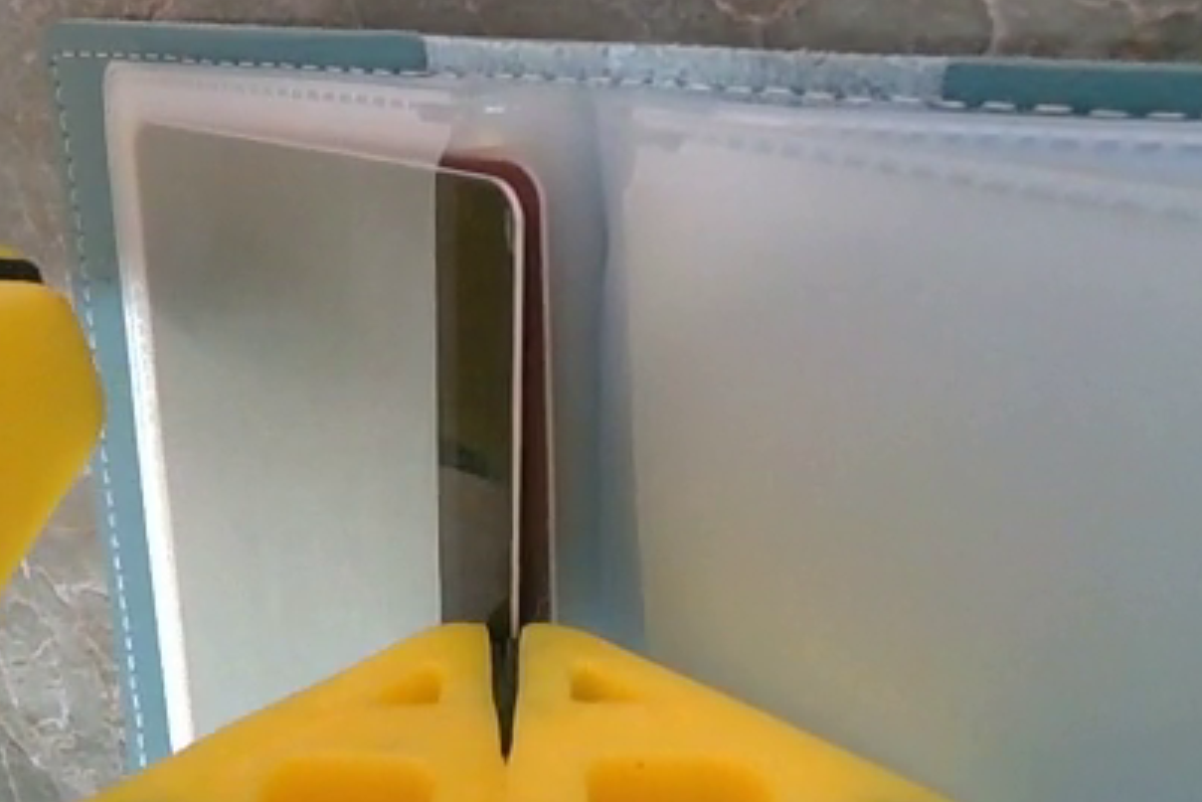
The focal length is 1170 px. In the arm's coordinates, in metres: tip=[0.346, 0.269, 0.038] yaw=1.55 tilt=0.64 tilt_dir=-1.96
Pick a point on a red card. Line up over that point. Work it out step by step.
Red card: at (523, 439)
Where the gripper would land: (600, 613)
Offset right in the image ≈ -0.005 m
Offset up in the image ≈ 0.018 m
Image right, in the arm's axes = (cos(yaw), sin(yaw)) = (cos(1.55), sin(1.55)) = (0.021, 1.000)
Image up, in the arm's axes = (-sin(yaw), cos(yaw)) = (-1.000, 0.021)
Move = offset right · image right + offset up · image up = -0.005 · (0.021, 1.000) + 0.018 · (-1.000, 0.021) = (-0.018, -0.005) m
Target = tip + move = (0.346, 0.269) + (-0.018, -0.005) = (0.328, 0.264) m
Length of the move = √((-0.018)² + (-0.005)²) = 0.019 m
Lined up to begin with (within 0.02 m)? 0.019 < 0.02, so yes
